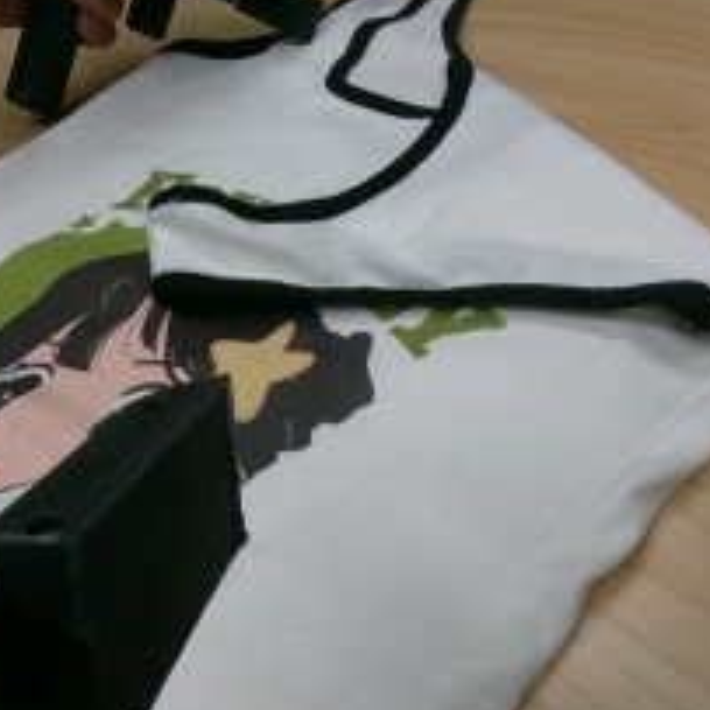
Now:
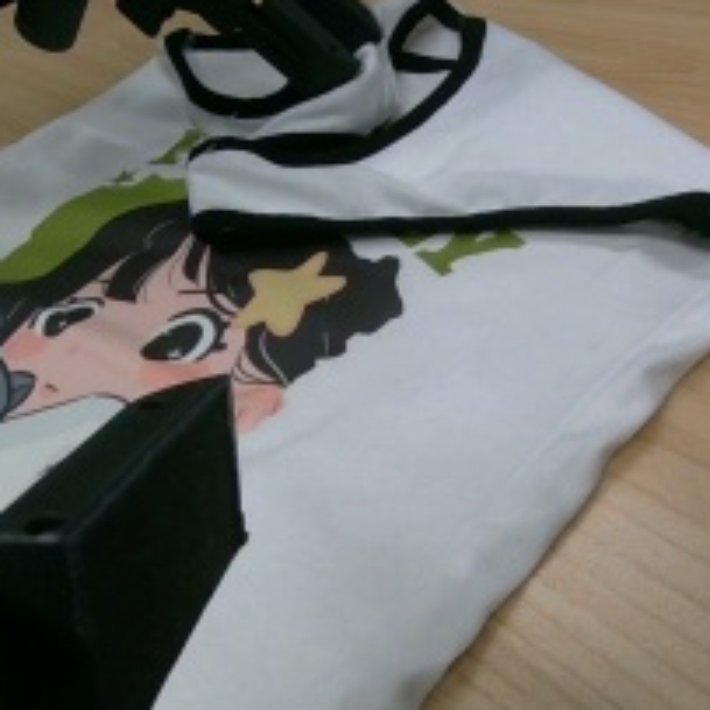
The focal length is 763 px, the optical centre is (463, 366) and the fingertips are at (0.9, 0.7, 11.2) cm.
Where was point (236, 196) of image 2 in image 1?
[201, 257]
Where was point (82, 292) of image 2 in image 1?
[30, 356]
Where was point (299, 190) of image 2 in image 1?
[267, 252]
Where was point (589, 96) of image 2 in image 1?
[578, 158]
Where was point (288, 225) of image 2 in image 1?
[255, 291]
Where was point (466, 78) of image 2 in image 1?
[448, 130]
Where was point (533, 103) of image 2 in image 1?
[518, 162]
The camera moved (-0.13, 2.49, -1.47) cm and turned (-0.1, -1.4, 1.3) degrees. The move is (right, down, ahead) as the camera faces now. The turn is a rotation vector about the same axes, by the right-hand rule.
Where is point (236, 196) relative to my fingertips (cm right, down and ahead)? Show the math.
In image 1: (201, 257)
Lens distortion: small
Without the rotation = (201, 257) rotated by (0.1, 1.4, -1.3) degrees = (219, 262)
Shift in y = 262 - 196 = 66 px
Pixels from centre = 262 - 366 = -104 px
Depth = (focal length × move down - pixels from centre × move ahead) / shift = (763 × 2.49 - (-104) × (-1.47)) / 66 = (1899.87 - 152.88) / 66 = 1746.99 / 66 = 26.5 cm
Right of the camera = (x - centre x) × depth / focal length = (236 - 463) × 26.5 / 763 = -7.9 cm
Down from the camera = (y - centre y) × depth / focal length = (196 - 366) × 26.5 / 763 = -5.9 cm
Offset = (right, down, depth) - fingertips = (-7.9, -5.9, 26.5) - (0.9, 0.7, 11.2) = (-8.8, -6.6, 15.3) cm
Between the fingers? no
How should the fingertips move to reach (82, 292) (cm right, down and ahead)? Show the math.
In image 1: (30, 356)
Lens distortion: small
Without the rotation = (30, 356) rotated by (0.1, 1.4, -1.3) degrees = (54, 364)
Shift in y = 364 - 292 = 72 px
Pixels from centre = 364 - 366 = -2 px
Depth = (focal length × move down - pixels from centre × move ahead) / shift = (763 × 2.49 - (-2) × (-1.47)) / 72 = (1899.87 - 2.94) / 72 = 1896.93 / 72 = 26.3 cm
Right of the camera = (x - centre x) × depth / focal length = (82 - 463) × 26.3 / 763 = -13.1 cm
Down from the camera = (y - centre y) × depth / focal length = (292 - 366) × 26.3 / 763 = -2.6 cm
Offset = (right, down, depth) - fingertips = (-13.1, -2.6, 26.3) - (0.9, 0.7, 11.2) = (-14.0, -3.3, 15.1) cm
Between the fingers? no
